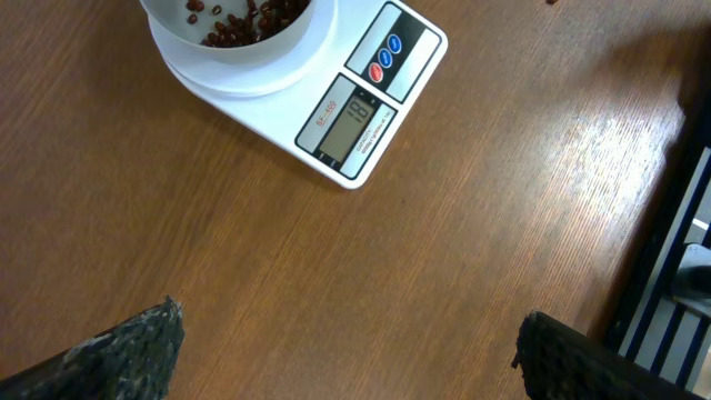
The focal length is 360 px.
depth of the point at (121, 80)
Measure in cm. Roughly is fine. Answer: About 30cm.
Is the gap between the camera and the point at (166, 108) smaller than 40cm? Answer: Yes.
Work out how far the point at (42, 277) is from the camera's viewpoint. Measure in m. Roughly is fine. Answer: About 0.28m.
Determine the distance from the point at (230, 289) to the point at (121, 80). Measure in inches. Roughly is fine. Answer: About 8in.
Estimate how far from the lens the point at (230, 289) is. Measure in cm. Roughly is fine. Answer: About 28cm.
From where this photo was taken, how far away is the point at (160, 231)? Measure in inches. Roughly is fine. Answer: About 11in.
